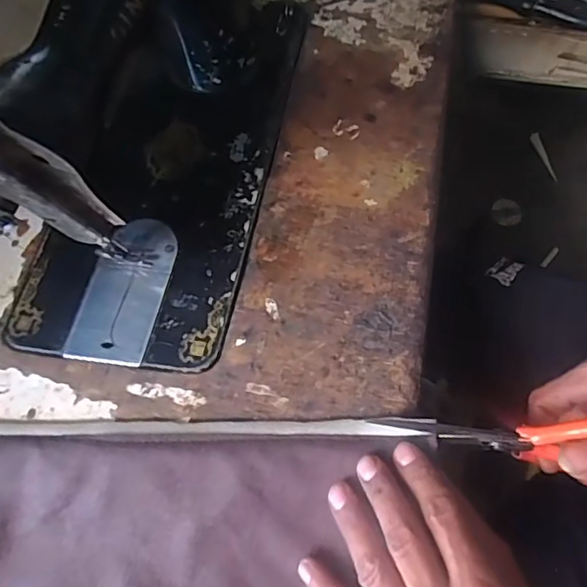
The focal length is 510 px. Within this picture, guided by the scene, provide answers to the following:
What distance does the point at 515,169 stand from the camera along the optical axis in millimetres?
1140

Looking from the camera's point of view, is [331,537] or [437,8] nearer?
[331,537]

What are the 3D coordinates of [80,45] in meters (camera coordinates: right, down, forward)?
(-0.127, -0.152, 0.312)

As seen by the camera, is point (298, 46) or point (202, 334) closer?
point (202, 334)

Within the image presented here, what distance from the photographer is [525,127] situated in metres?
1.15

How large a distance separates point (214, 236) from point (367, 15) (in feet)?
0.90

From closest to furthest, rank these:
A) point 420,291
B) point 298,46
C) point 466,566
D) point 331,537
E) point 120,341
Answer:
1. point 466,566
2. point 331,537
3. point 420,291
4. point 120,341
5. point 298,46

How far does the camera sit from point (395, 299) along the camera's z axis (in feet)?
1.28

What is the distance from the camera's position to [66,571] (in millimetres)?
386

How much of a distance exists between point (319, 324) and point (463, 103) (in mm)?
933

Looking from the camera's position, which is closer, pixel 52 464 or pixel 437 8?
pixel 52 464

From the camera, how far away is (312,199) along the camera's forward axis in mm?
433

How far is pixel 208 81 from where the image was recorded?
47.9 cm

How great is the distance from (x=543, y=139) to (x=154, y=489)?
115.7 cm

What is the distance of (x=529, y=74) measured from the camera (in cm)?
57.3

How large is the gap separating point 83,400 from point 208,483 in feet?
0.39

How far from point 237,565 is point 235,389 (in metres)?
0.11

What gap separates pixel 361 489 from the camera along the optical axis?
0.34 metres

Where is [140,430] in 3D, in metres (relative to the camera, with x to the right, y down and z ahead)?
(-0.101, 0.089, 0.402)

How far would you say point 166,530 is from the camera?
377 millimetres

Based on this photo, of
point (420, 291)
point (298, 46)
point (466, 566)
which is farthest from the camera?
point (298, 46)

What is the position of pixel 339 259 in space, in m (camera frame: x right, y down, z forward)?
(0.039, -0.029, 0.412)

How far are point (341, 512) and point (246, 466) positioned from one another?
2.86 inches
